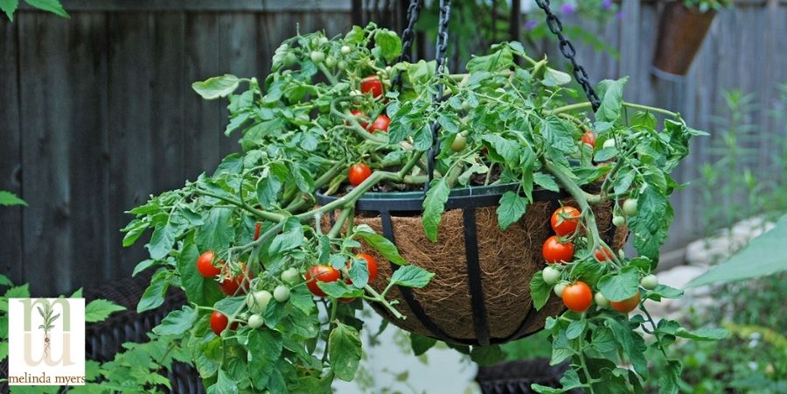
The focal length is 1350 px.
wondering how long the hanging basket at (470, 261) is Answer: It comes to about 1.1 ft.
The length of the green tomato leaf at (435, 207) is what? Answer: Estimated 0.2 ft.
